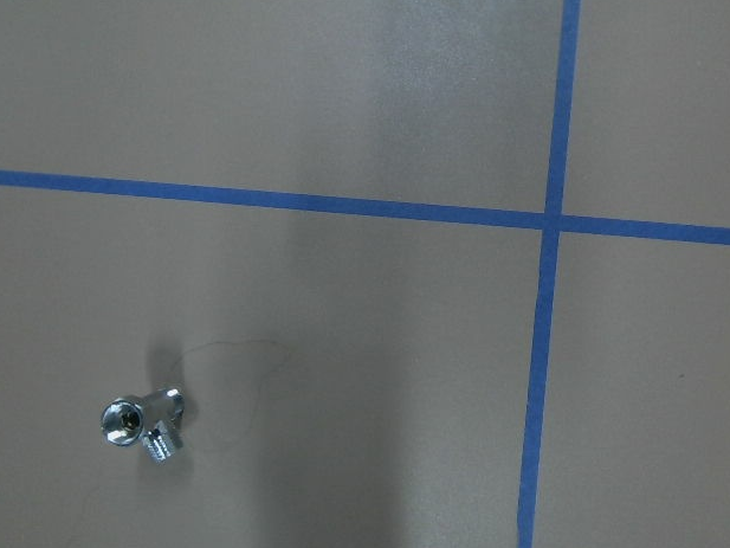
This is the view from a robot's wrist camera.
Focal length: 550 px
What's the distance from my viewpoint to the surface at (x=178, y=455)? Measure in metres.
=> 0.348 m
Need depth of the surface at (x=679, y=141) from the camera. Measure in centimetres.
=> 32.6 cm
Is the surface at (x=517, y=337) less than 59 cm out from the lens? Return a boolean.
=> true
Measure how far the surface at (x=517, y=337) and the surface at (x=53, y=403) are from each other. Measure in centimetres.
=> 30.1 cm
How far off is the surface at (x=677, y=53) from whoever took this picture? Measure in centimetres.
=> 32.8 cm
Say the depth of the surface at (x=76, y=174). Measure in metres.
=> 0.361 m
